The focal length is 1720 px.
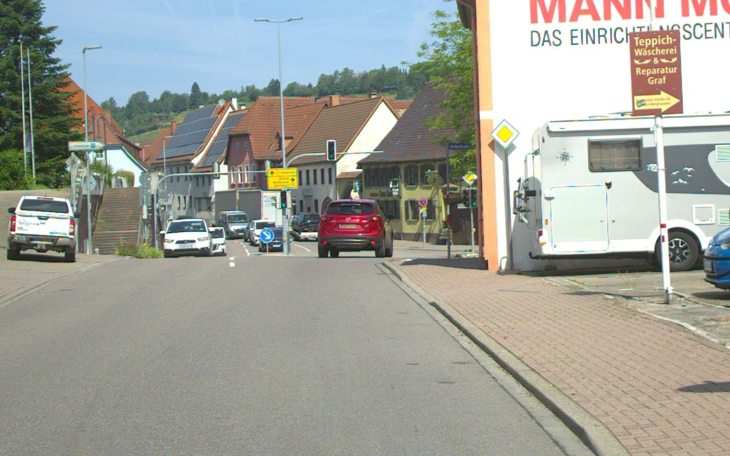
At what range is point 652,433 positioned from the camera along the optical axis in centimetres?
1093

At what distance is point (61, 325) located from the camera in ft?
71.3

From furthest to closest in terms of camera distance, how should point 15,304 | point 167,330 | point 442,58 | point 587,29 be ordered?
point 442,58
point 587,29
point 15,304
point 167,330

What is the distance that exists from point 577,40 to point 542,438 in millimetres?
22587

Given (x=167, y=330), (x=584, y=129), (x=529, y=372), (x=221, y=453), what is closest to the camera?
(x=221, y=453)

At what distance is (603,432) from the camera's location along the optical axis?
1113cm

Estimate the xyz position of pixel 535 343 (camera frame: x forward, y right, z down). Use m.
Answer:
(17.06, 1.69, 1.14)

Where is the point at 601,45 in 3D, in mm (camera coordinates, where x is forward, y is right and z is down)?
(33068, 4543, -3489)

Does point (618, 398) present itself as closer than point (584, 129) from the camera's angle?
Yes

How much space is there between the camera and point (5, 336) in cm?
2075

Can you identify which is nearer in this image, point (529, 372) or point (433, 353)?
point (529, 372)

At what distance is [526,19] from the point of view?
33.8m

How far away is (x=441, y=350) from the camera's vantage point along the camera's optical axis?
1742cm

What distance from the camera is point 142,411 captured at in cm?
1250

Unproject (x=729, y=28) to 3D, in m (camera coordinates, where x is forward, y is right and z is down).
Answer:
(33.35, 7.08, -3.85)

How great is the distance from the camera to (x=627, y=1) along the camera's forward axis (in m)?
33.5

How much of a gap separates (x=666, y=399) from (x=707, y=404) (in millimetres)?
470

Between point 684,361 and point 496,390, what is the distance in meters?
1.57

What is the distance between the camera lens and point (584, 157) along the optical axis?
3076cm

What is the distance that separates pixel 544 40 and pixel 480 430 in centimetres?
2235

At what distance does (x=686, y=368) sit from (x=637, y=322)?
413cm

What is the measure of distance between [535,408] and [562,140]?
18275 mm

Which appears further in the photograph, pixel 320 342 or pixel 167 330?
pixel 167 330
